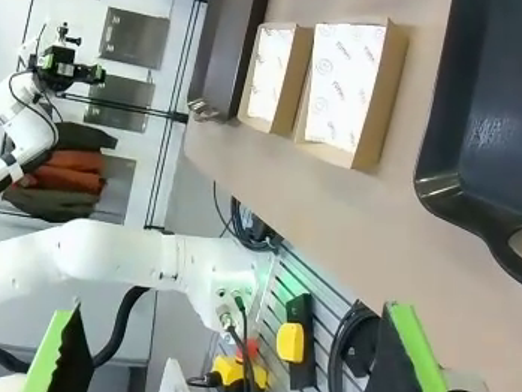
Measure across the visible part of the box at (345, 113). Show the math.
Real span ≈ 14.5 cm
Edges: (335, 163), (364, 23)
Span in the image = √((364 − 335)² + (163 − 23)²) = 143 px
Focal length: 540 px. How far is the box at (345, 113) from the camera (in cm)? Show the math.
Distance from the camera = focal length × real span / span in the image = 540 × 14.5 / 143 = 54.8 cm
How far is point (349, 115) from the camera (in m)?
0.53
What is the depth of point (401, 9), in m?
0.49
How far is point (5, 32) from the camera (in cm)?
396.9
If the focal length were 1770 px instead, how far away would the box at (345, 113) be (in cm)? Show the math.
Distance from the camera = focal length × real span / span in the image = 1770 × 14.5 / 143 = 179.5 cm
